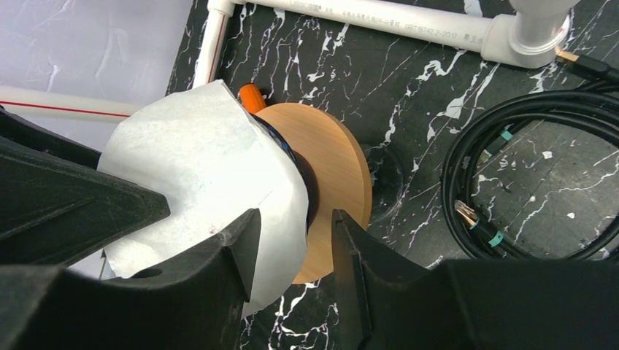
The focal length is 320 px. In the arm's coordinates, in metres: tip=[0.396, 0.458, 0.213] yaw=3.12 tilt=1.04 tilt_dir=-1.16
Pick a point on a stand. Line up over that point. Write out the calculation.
Stand: pixel (332, 175)
Going straight down, the gripper lands at: (293, 215)
Error right in the picture ≈ -0.005 m (measured parallel to the ground, though from here the point appears right of the landing spot)
Error up in the picture ≈ 0.020 m
Picture right, in the arm's axes = (cos(yaw), sin(yaw)) = (cos(3.12), sin(3.12)) = (-1.000, 0.022)
Picture up, in the arm's axes = (-sin(yaw), cos(yaw)) = (-0.022, -1.000)
Move = error right * picture right + error up * picture up = -0.005 * (-1.000, 0.022) + 0.020 * (-0.022, -1.000) = (0.005, -0.020) m
New position = tip + move = (0.396, 0.458) + (0.005, -0.020) = (0.401, 0.438) m
Length of the move = sqrt(0.005^2 + (-0.020)^2) = 0.021 m
Lined up to begin with (within 0.02 m)? 0.021 >= 0.02, so no
